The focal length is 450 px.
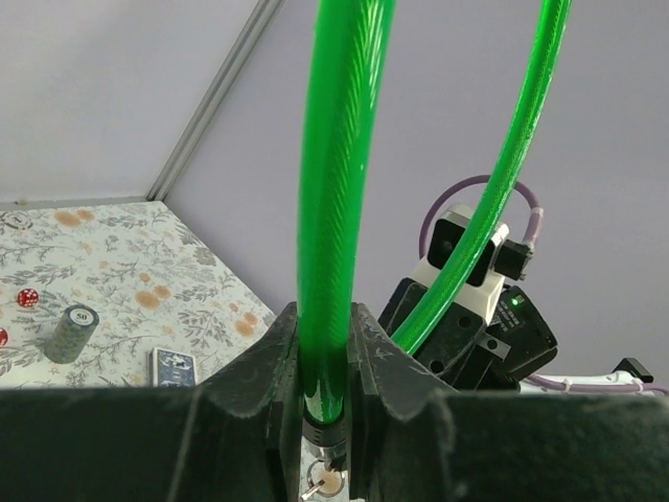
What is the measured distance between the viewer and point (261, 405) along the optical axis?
0.210ft

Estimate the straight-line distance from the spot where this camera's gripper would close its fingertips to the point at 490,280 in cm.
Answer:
16.7

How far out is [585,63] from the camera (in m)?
0.674

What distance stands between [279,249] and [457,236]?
0.682m

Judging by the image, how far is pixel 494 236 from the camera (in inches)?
10.65

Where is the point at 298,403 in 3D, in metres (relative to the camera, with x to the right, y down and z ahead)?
(-0.008, 0.032, 0.094)

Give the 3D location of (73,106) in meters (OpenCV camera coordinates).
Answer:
(-0.404, -0.224, 0.694)

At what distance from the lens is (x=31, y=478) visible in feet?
0.098

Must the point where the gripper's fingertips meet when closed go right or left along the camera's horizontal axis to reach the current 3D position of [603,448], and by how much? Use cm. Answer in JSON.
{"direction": "right", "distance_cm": 2.1}

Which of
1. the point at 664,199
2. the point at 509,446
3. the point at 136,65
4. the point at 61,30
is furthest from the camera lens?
the point at 136,65

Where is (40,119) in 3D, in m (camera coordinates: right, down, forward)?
(-0.439, -0.196, 0.668)

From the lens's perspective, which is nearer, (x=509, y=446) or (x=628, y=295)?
(x=509, y=446)

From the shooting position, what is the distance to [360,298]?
0.883 m

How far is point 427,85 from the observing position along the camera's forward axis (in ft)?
2.544

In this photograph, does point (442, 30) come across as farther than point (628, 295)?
Yes

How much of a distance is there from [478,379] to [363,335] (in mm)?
203

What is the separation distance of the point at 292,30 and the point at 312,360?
872 mm

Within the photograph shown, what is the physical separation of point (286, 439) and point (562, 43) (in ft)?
2.579

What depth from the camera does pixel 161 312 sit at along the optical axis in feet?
2.387

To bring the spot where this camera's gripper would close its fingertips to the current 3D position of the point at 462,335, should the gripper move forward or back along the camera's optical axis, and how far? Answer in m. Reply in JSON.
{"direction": "forward", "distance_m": 0.112}

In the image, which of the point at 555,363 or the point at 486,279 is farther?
the point at 555,363

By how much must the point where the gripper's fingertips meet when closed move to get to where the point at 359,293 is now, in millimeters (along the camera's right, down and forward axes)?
(49, 63, 734)

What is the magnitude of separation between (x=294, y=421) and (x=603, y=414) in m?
0.063

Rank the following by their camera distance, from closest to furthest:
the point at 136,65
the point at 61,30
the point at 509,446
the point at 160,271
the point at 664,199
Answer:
1. the point at 509,446
2. the point at 61,30
3. the point at 664,199
4. the point at 136,65
5. the point at 160,271

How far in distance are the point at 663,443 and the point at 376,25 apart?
0.070m

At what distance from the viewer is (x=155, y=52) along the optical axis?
2.440 feet

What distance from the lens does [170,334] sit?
0.705m
